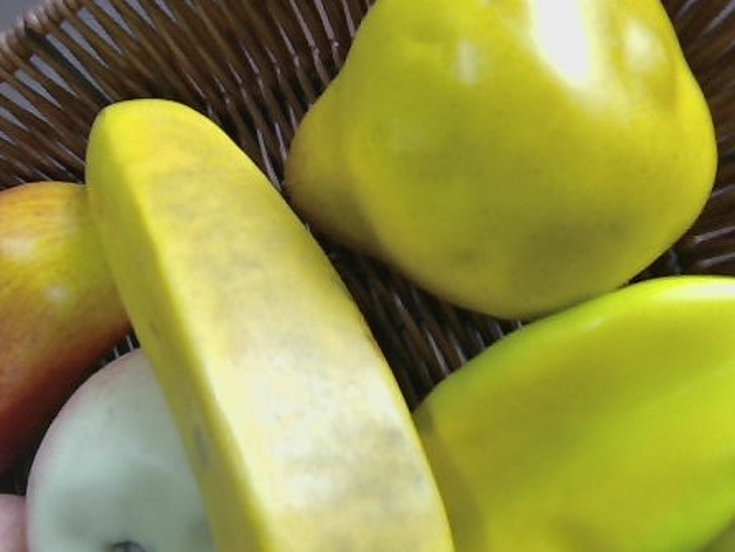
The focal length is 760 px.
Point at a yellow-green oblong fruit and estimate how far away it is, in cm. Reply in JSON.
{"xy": [603, 442], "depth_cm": 13.4}
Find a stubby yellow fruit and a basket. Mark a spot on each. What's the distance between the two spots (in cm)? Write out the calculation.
Stubby yellow fruit: pixel (510, 144), depth ~ 12.7 cm
Basket: pixel (223, 9), depth ~ 20.0 cm
Difference across the image ~ 7.2 cm
Depth difference = 20.0 - 12.7 = 7.3 cm
Distance = sqrt(difference across the image**2 + depth difference**2) = sqrt(7.2**2 + 7.3**2) = 10.3 cm
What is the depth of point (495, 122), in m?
0.128
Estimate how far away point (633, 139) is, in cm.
12.5
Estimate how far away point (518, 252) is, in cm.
13.3
